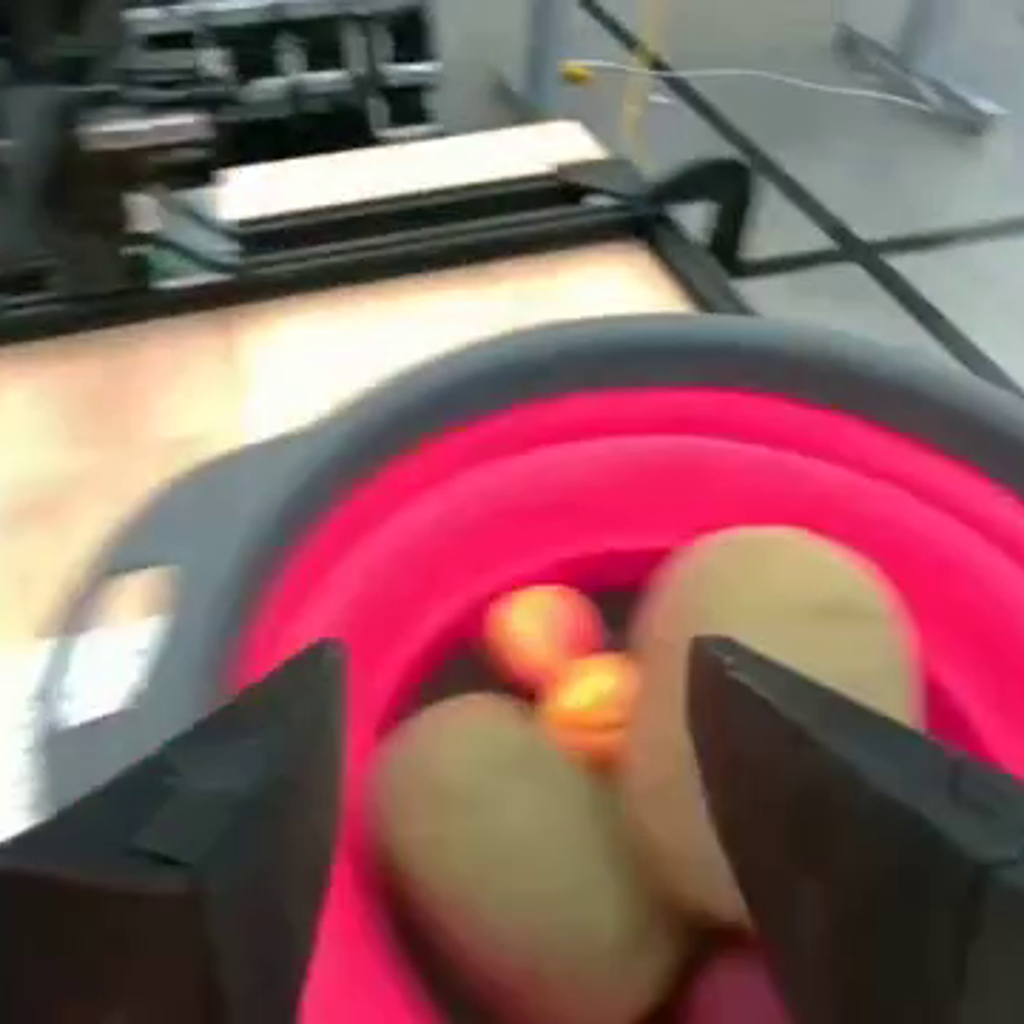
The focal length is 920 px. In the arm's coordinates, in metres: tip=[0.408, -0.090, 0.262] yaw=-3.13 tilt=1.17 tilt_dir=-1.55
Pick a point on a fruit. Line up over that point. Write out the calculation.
Fruit: at (544, 920)
Going straight down, the gripper lands at: (500, 946)
Gap right in the picture: about 0.008 m
Gap up in the picture: about 0.003 m
Picture right, in the arm's axes = (cos(yaw), sin(yaw)) = (cos(-3.13), sin(-3.13)) = (-1.000, -0.012)
Picture up, in the arm's axes = (-sin(yaw), cos(yaw)) = (0.012, -1.000)
Move = gap right * picture right + gap up * picture up = 0.008 * (-1.000, -0.012) + 0.003 * (0.012, -1.000) = (-0.008, -0.003) m
Goal = tip + move = (0.408, -0.090) + (-0.008, -0.003) = (0.400, -0.093) m
Length of the move = sqrt((-0.008)^2 + (-0.003)^2) = 0.009 m
Lined up to begin with (within 0.02 m)? 0.009 < 0.02, so yes
